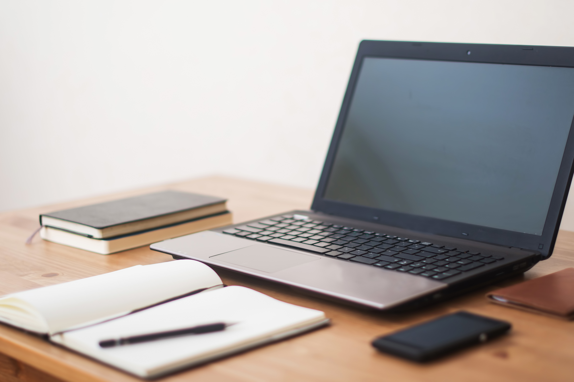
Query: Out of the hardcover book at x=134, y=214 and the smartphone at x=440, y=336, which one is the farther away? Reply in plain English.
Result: The hardcover book, I'd say.
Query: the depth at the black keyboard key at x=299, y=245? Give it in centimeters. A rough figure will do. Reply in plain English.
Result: The camera is 97 cm from the black keyboard key at x=299, y=245.
